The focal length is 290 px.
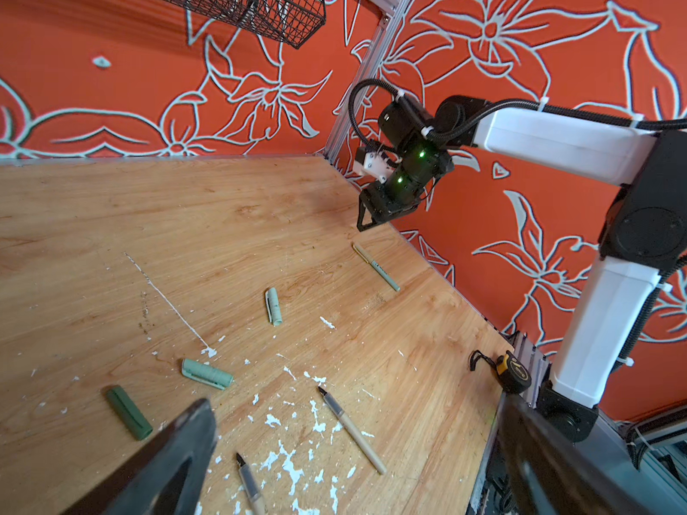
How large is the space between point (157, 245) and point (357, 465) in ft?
1.271

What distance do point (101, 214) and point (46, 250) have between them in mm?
80

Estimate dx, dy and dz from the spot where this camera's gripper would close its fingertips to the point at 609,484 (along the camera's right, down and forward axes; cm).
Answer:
(5.3, -0.3, -3.5)

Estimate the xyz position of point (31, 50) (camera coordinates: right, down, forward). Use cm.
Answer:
(-39.6, -24.6, 37.3)

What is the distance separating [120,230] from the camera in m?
0.416

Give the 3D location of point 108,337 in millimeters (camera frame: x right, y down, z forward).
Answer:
(-257, 81, 329)

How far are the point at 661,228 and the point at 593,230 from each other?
1.179 feet

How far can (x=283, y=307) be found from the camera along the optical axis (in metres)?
0.457

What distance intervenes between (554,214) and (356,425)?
23.21 inches

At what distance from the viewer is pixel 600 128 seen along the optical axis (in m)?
0.313

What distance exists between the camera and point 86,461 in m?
0.263

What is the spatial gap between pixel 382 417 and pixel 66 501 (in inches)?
12.75

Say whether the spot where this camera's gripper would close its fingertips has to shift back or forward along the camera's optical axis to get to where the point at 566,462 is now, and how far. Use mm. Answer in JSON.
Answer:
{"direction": "back", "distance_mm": 27}

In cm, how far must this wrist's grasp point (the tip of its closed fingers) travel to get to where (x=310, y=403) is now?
31.5

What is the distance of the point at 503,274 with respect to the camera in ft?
2.367

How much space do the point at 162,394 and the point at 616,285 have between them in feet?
1.721

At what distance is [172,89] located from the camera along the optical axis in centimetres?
51.1

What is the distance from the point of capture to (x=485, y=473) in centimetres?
42.7

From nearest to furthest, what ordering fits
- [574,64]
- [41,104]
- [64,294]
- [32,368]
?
1. [32,368]
2. [64,294]
3. [41,104]
4. [574,64]

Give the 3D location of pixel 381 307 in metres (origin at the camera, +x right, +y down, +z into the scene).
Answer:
(0.075, 0.089, 0.556)

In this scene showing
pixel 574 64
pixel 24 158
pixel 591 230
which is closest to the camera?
pixel 24 158

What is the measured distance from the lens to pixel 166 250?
0.429 meters

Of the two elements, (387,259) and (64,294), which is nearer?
(64,294)

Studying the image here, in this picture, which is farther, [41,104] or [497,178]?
[497,178]

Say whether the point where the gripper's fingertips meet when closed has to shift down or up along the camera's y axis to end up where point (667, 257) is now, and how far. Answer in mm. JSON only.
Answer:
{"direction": "up", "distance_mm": 48}

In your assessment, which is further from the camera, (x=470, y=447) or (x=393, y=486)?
(x=470, y=447)

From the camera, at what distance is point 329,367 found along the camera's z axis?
426 mm
